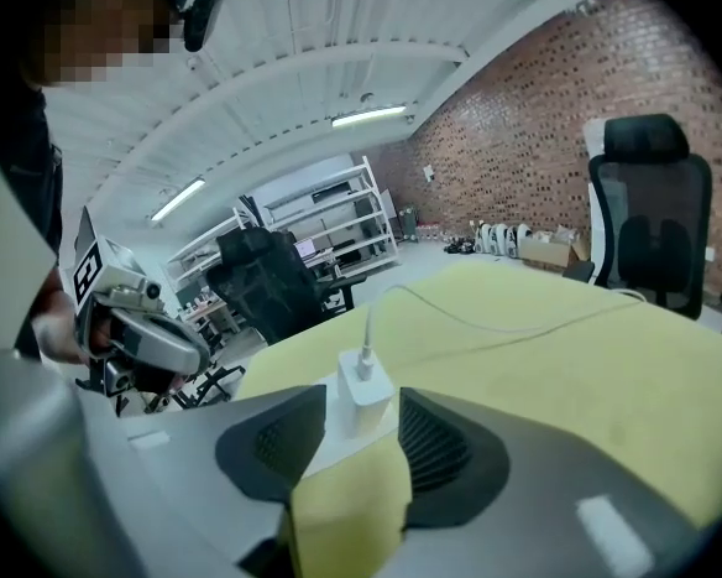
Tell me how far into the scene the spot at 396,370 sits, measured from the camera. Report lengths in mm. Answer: Approximately 222 millimetres.
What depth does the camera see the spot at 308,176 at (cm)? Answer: Somewhere near 536.3 centimetres.
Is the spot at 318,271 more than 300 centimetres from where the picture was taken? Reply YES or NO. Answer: YES
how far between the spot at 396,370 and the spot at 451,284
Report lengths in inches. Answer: About 9.6 inches.
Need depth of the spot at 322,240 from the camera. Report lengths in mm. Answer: I'd estimate 4394 millimetres.
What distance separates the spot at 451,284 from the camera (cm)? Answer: Maybe 37.7 centimetres.
